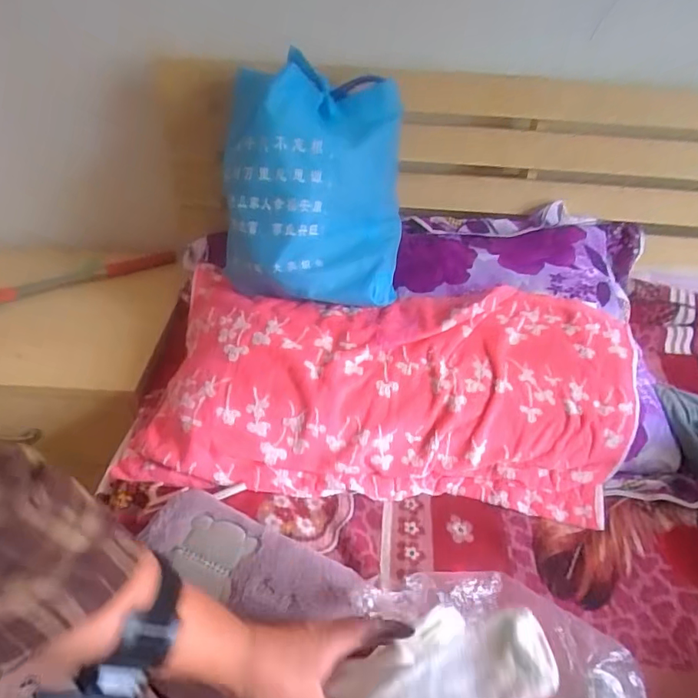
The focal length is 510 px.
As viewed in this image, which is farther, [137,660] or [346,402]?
[346,402]

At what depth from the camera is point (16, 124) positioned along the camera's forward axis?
1.19 m

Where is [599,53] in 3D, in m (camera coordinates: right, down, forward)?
(0.480, -0.567, 0.971)

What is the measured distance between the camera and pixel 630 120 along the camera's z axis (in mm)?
886

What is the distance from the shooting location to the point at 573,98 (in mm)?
862

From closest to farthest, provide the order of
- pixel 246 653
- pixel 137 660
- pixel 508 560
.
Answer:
pixel 137 660 → pixel 246 653 → pixel 508 560

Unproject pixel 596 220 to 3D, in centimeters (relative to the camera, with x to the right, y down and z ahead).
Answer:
(45.5, -23.6, 93.1)

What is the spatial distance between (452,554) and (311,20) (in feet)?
2.49

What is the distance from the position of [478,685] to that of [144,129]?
106.6cm

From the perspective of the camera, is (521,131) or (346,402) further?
(521,131)

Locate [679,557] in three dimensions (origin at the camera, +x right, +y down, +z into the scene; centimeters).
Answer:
(40.8, 25.6, 62.2)

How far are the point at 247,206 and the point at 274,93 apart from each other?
0.550 feet

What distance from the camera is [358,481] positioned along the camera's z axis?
2.227 ft

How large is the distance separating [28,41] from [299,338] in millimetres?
813

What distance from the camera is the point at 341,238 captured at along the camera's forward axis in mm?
778

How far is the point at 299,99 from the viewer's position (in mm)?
714

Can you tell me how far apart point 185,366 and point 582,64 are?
3.173 ft

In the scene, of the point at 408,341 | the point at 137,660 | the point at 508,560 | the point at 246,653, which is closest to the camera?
the point at 137,660

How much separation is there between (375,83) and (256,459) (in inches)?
22.93

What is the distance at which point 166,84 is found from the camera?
35.28 inches

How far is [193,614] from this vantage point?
13.26 inches

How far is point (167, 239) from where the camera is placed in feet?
4.42

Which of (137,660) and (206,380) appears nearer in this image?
(137,660)
